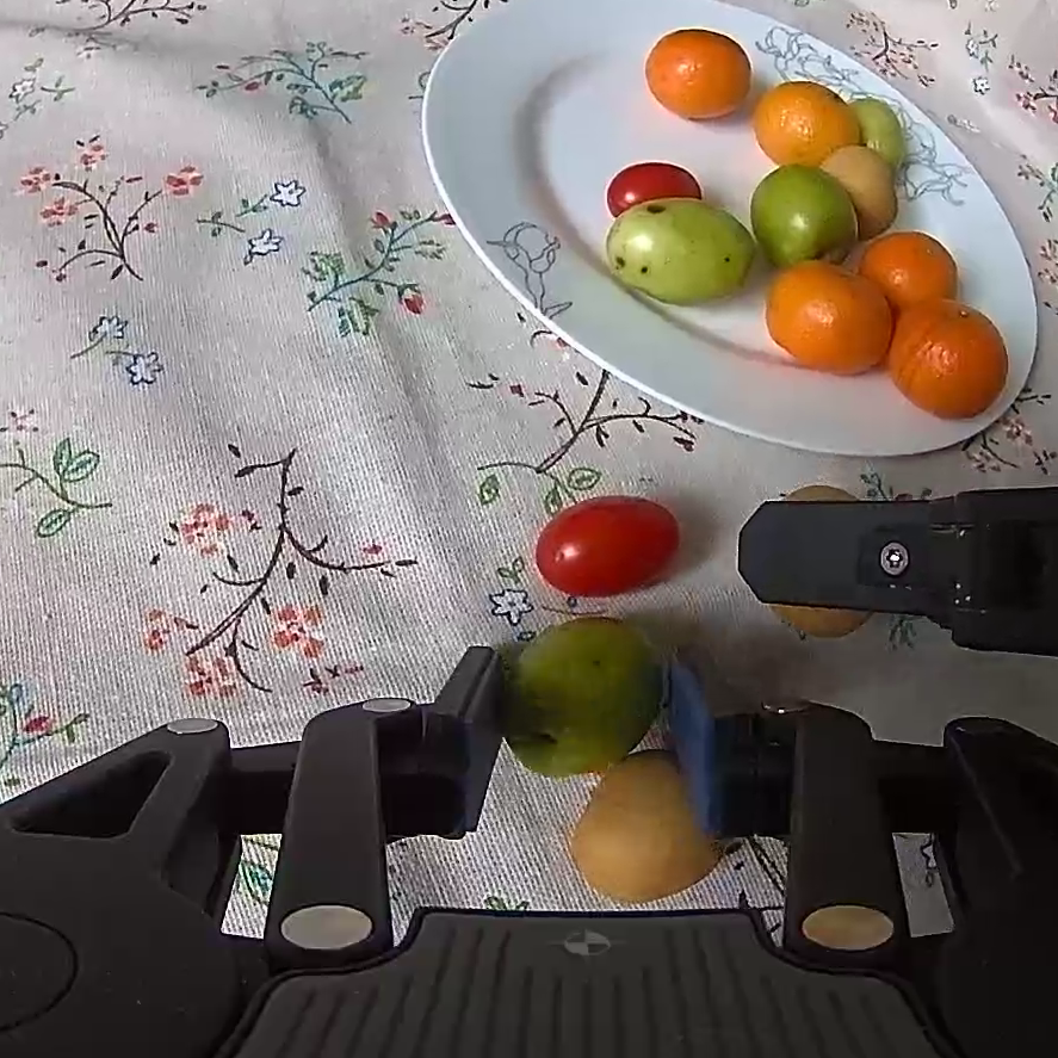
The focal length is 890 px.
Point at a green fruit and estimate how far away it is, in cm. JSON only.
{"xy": [581, 691], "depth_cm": 14.4}
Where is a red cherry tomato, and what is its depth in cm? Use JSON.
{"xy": [607, 545], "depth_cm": 17.7}
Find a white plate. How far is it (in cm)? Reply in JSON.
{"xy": [517, 106], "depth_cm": 25.3}
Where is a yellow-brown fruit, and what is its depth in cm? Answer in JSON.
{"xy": [643, 830], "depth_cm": 14.0}
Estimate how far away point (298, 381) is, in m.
0.193
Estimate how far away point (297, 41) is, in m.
0.259
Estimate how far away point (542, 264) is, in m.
0.215
